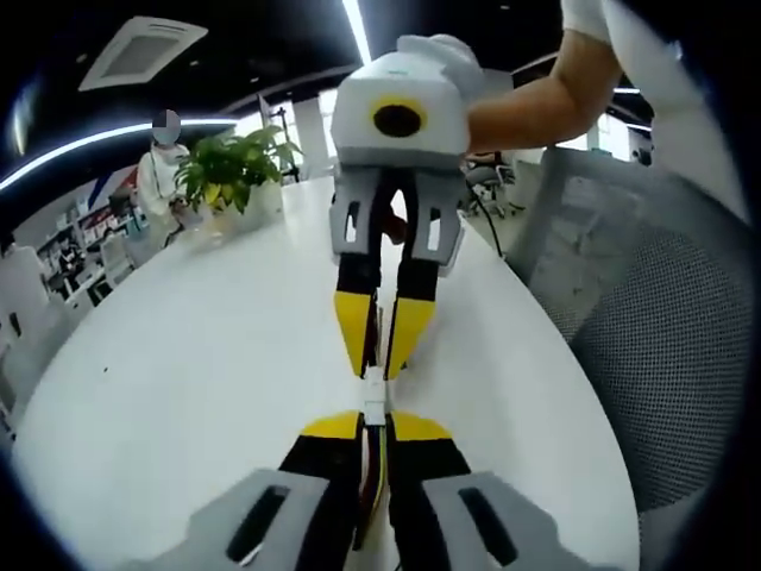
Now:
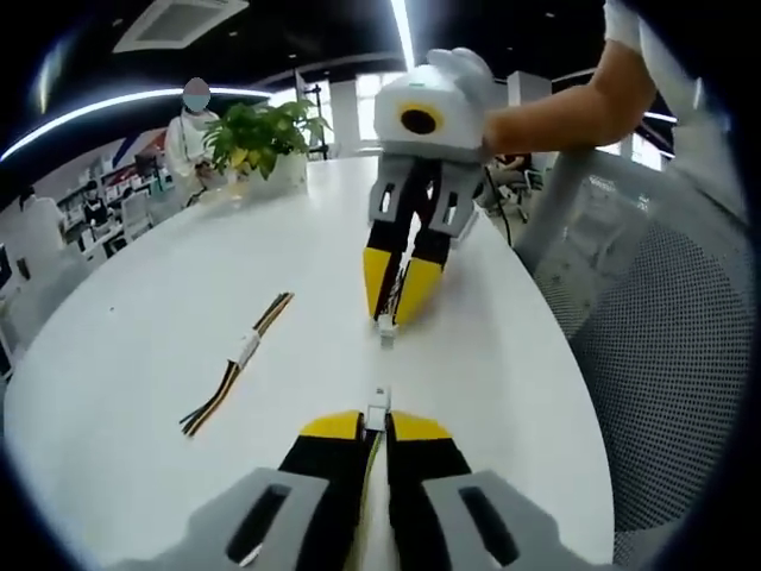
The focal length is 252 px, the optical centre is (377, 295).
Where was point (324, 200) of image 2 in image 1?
[304, 229]
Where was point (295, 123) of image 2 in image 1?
[265, 151]
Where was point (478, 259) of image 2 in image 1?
[474, 279]
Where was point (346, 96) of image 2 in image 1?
[310, 115]
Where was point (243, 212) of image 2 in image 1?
[223, 248]
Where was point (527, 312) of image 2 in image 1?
[531, 329]
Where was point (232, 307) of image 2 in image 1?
[232, 365]
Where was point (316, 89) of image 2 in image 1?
[281, 112]
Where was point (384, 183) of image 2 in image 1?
moved
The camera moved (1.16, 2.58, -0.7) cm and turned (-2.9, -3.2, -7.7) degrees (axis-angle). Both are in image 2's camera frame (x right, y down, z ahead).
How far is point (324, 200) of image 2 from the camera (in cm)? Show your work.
Same point in image 1: (304, 229)
Lens distortion: small
With the camera's turn undone = (304, 229) rotated by (2.9, 3.2, 7.7) degrees = (328, 208)
Shift in y = 208 - 200 = 8 px, too small to triangulate
Depth by eye ≈ 54.3 cm
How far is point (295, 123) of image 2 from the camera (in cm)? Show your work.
Same point in image 1: (265, 151)
Lens distortion: too large to triangulate
Depth by eye ≈ 56.1 cm
